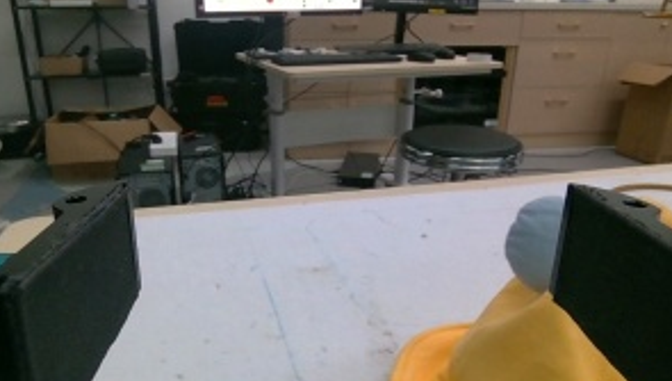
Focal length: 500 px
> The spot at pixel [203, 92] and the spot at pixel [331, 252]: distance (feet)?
8.3 ft
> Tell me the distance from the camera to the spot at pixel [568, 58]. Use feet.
9.6 ft
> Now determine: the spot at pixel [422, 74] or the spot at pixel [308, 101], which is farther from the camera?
The spot at pixel [308, 101]
